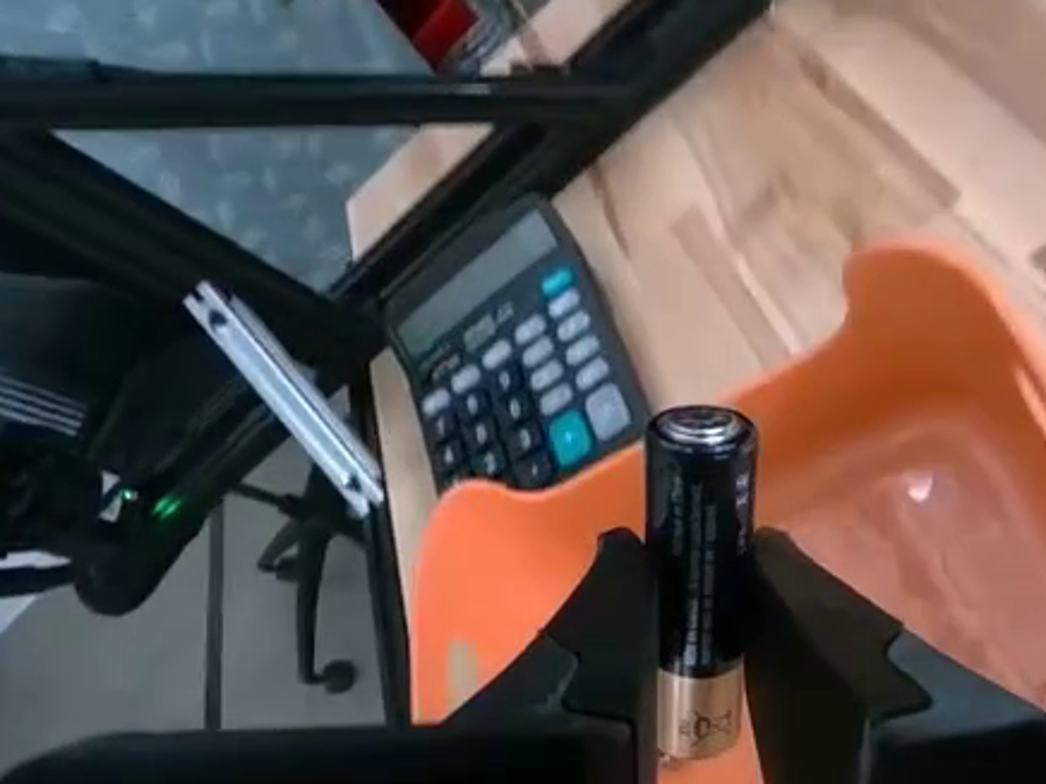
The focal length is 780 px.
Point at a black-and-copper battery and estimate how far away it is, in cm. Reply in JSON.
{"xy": [704, 444], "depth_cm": 9.0}
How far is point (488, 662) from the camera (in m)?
0.272
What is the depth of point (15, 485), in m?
0.523
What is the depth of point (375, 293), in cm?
50.9
